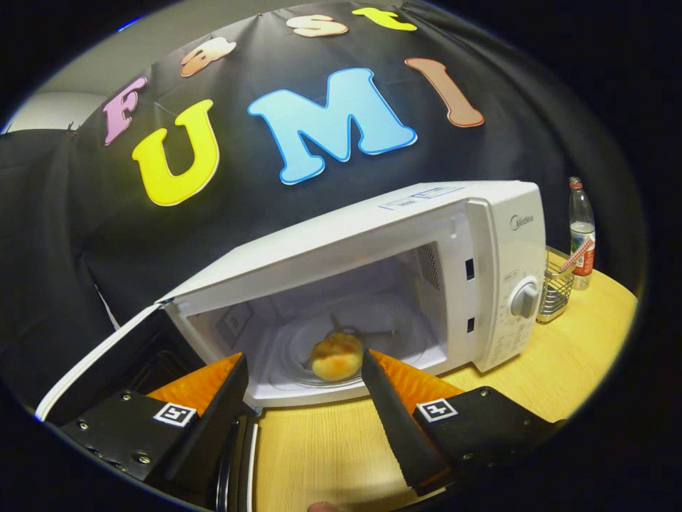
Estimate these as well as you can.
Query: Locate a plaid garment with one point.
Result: No plaid garment visible.
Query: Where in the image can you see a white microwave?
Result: column 383, row 235
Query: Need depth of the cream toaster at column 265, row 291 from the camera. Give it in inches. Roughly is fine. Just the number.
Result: Not visible.
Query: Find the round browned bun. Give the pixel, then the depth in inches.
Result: column 337, row 357, 10 in
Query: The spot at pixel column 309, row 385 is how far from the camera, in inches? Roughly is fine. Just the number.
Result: 10
